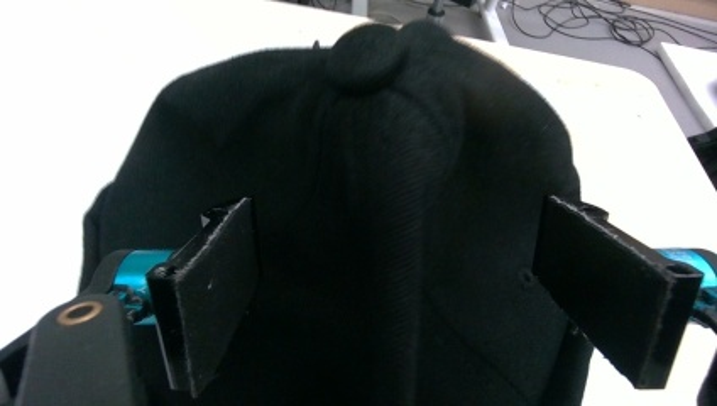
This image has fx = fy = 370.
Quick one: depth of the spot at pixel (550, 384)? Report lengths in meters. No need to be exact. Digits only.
0.10
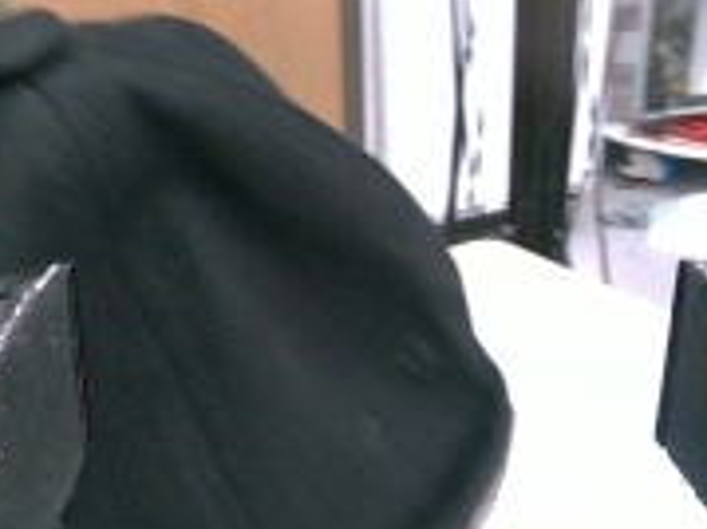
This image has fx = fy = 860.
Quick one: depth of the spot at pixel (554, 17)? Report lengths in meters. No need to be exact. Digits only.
1.43
